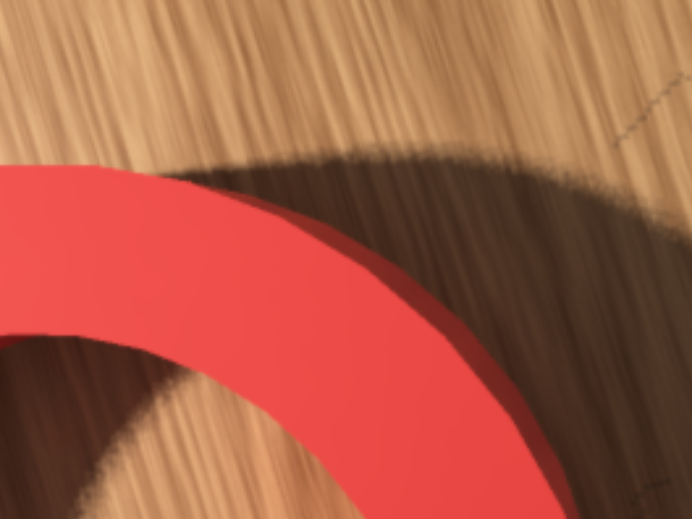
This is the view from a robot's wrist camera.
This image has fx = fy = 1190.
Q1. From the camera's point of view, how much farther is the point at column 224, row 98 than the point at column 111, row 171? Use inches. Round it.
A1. 1 inch

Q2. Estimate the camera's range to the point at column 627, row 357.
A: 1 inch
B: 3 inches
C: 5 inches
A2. C

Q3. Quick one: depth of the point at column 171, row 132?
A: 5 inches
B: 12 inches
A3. A

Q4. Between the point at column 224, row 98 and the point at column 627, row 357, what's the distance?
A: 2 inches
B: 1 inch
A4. A

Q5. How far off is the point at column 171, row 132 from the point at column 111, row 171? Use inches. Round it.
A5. 1 inch

